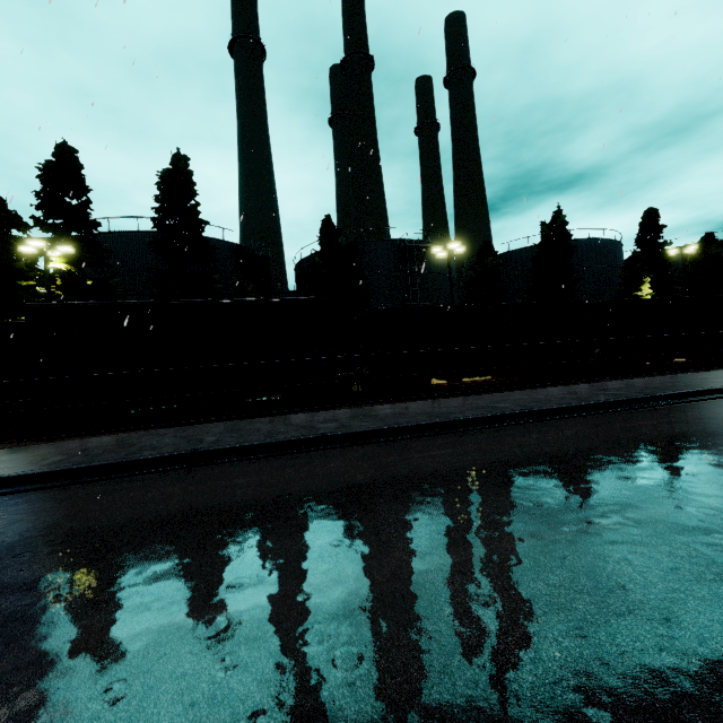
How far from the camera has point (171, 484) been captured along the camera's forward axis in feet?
22.0

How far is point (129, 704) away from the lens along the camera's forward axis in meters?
2.14

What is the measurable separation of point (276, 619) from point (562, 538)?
2841mm

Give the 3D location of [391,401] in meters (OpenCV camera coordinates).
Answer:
(1.38, 1.85, 16.70)

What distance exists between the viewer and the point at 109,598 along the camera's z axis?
3.23m

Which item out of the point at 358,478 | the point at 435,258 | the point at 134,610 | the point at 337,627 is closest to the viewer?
the point at 337,627

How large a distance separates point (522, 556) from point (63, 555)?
5.02 metres

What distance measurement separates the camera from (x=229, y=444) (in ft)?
28.2

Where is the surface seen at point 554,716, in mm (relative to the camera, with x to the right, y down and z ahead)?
(1001, 1846, 1878)

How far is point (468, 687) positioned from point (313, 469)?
5108mm

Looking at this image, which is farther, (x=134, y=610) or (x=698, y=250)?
(x=698, y=250)

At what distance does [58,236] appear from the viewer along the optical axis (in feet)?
69.6

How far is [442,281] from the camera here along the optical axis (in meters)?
36.6

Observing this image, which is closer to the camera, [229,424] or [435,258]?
[229,424]

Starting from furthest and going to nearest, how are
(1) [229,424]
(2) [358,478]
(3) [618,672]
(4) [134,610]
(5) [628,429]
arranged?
(1) [229,424] → (5) [628,429] → (2) [358,478] → (4) [134,610] → (3) [618,672]

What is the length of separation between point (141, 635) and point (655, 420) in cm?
1096

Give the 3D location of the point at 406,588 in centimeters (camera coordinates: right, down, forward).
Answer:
(38, 191, 305)

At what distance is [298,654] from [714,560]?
3.52m

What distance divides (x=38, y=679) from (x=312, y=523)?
2.59m

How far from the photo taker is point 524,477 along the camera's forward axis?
18.3ft

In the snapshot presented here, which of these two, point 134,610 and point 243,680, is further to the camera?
point 134,610

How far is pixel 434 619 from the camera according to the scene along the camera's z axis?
265cm

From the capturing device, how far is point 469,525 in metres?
4.10
